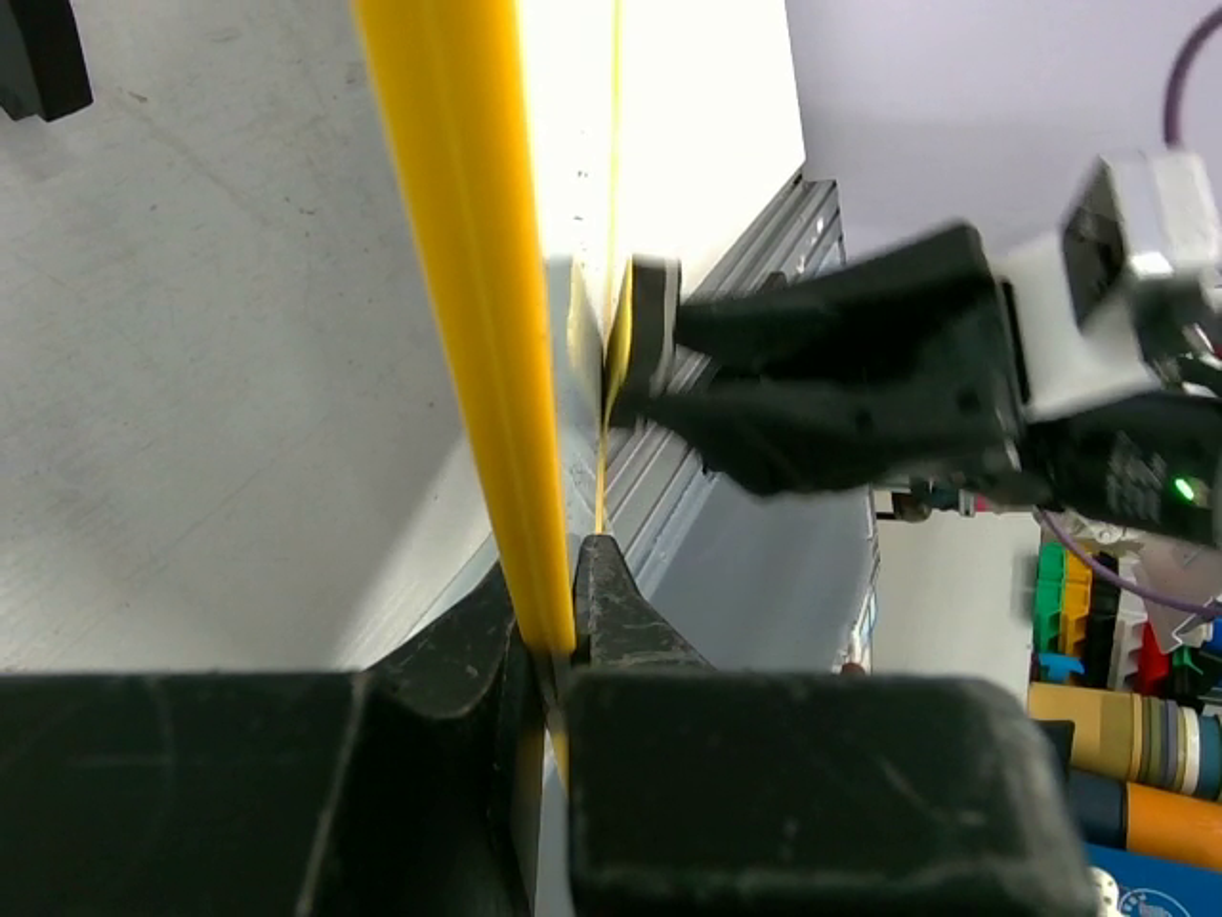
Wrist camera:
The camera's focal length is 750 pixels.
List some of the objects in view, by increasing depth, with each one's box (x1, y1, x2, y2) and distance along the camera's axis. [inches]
1. black plastic part: [622, 225, 1023, 495], 10.7 in
2. orange cylinder: [1127, 783, 1222, 871], 75.0 in
3. black plastic part: [1067, 768, 1128, 850], 77.2 in
4. black plastic part: [1083, 552, 1119, 688], 100.2 in

